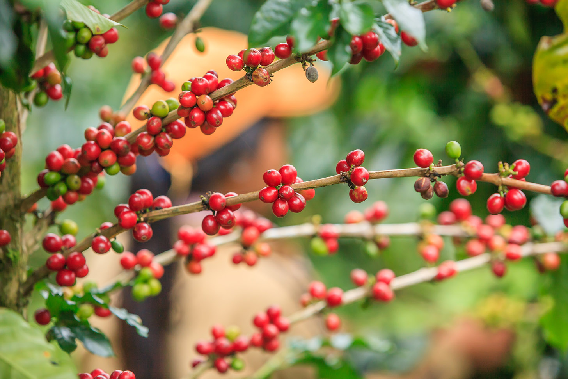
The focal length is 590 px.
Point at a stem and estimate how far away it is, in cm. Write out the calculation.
Pixel: (299, 187)
Opposite edges: (28, 279), (549, 187)
Size in pixels = sqrt((549 - 28)^2 + (279 - 187)^2) = 529 px
Real size: about 40.4 cm
Depth = focal length * real size / size in pixels = 590 * 40.4 / 529 = 45.1 cm
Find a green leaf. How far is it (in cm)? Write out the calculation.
Pixel: (339, 50)
Opposite edges: (336, 73), (343, 28)
Size in pixels = sqrt((343 - 336)^2 + (73 - 28)^2) = 46 px
Real size: about 3.1 cm
Depth = focal length * real size / size in pixels = 590 * 3.1 / 46 = 39.8 cm
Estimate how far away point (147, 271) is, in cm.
59.1
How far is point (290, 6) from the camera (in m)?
0.416
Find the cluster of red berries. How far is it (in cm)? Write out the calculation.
Pixel: (204, 103)
Opposite edges: (201, 131), (213, 70)
Size in pixels = sqrt((213 - 201)^2 + (131 - 70)^2) = 62 px
Real size: about 4.8 cm
Depth = focal length * real size / size in pixels = 590 * 4.8 / 62 = 45.7 cm
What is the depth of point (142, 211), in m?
0.493
